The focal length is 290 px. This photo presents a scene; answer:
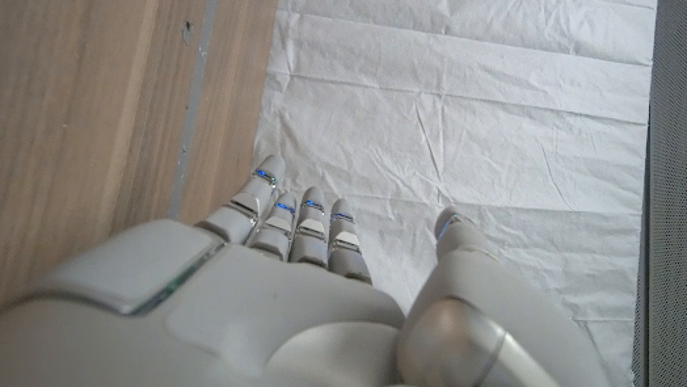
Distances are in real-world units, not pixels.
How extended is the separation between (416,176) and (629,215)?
0.490 meters

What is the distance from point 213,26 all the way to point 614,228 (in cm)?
79.2

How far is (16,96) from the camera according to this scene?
11.3 centimetres

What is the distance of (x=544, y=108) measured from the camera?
0.581m

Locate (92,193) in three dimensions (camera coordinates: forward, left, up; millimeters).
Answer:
(157, 129, 0)

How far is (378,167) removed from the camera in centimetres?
52.5

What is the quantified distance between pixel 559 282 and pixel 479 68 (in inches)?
17.05

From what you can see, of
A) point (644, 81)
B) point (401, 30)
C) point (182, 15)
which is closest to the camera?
point (182, 15)

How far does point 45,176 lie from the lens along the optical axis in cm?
12.9

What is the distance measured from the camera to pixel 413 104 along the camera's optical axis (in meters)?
0.554

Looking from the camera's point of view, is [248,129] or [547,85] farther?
[547,85]

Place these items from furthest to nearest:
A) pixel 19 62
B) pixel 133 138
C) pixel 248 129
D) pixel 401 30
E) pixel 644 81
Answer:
pixel 644 81 > pixel 401 30 > pixel 248 129 > pixel 133 138 > pixel 19 62

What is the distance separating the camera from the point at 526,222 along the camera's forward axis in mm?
559

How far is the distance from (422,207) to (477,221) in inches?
4.51

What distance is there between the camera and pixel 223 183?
14.89 inches

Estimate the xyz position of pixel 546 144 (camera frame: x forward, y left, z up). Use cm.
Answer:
(57.7, -41.8, 9.2)

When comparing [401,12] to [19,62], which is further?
[401,12]

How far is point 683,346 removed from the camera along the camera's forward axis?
40.13 inches

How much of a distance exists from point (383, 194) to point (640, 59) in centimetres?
65.9

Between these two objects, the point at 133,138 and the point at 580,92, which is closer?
the point at 133,138

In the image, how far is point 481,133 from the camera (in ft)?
1.844

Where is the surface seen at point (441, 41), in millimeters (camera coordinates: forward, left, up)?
(566, -195, 279)

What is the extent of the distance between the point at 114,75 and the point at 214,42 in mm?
146
